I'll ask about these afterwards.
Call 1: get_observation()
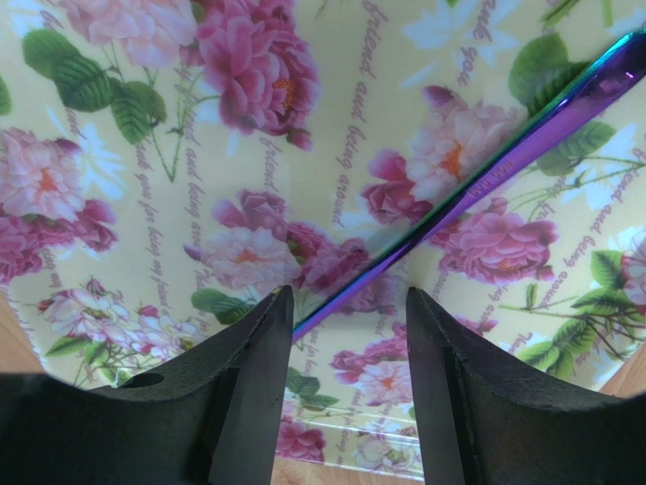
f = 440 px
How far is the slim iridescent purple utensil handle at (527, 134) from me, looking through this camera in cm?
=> The depth is 10.7 centimetres.
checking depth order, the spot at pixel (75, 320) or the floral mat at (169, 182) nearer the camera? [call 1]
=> the floral mat at (169, 182)
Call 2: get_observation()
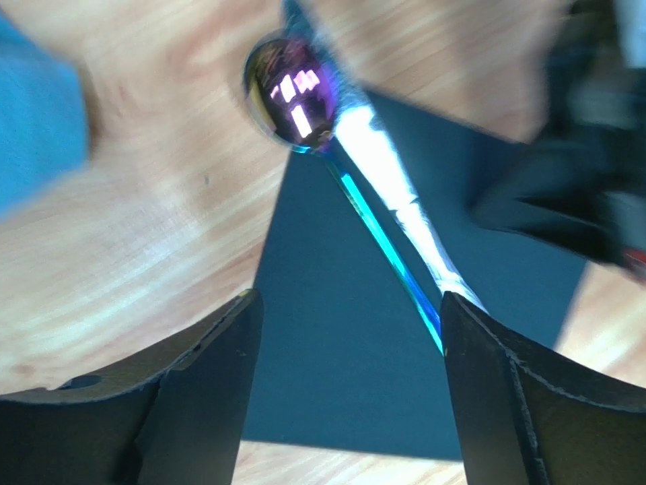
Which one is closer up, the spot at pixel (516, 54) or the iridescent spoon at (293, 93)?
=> The iridescent spoon at (293, 93) is nearer the lens.
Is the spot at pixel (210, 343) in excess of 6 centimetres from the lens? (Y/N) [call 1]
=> Y
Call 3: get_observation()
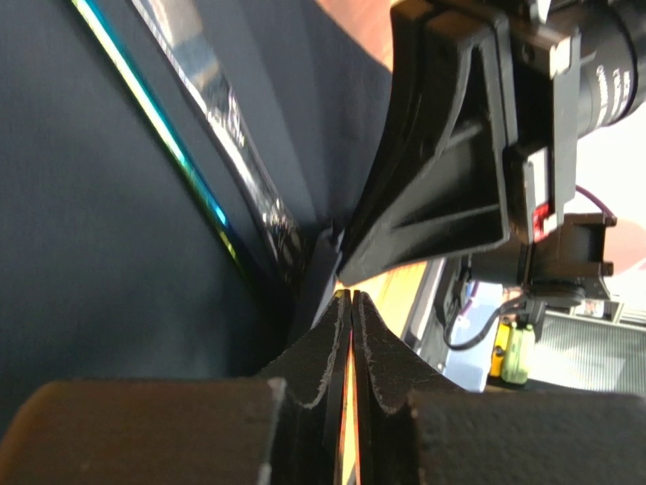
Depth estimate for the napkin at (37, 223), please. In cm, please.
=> I'd say 9.4 centimetres.
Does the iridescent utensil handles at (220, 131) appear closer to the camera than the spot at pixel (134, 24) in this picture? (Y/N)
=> N
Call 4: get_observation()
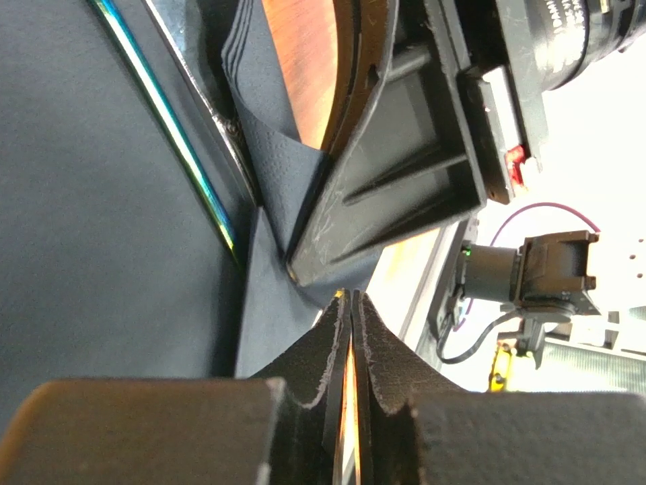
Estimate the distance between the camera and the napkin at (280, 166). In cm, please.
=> I'd say 15.9 centimetres.
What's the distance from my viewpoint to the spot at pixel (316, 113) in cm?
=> Roughly 20.4 centimetres.
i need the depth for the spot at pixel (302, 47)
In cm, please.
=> I'd say 18.9 centimetres.
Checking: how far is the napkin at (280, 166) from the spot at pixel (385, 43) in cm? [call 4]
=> Approximately 5.5 centimetres.
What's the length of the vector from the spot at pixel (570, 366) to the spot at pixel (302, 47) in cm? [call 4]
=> Estimated: 472.7 centimetres.
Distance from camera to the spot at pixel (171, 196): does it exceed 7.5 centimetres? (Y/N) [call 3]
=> Y
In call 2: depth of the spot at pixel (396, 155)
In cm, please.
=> Around 22.3 centimetres.
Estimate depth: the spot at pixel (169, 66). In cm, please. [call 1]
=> The spot at pixel (169, 66) sits about 11.2 centimetres away.
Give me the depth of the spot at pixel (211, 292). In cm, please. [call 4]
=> Estimated at 15.6 centimetres.
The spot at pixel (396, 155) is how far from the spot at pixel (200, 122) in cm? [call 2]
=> Somewhere around 9.6 centimetres.
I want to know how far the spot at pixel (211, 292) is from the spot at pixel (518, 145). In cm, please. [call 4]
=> My estimate is 12.3 centimetres.
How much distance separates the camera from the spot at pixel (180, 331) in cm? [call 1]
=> Somewhere near 18.1 centimetres.
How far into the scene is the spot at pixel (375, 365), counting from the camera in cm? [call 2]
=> That's 25.0 centimetres.
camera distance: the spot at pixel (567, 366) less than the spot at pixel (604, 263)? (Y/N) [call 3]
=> N
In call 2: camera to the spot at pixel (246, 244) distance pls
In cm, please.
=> About 22.0 centimetres from the camera.
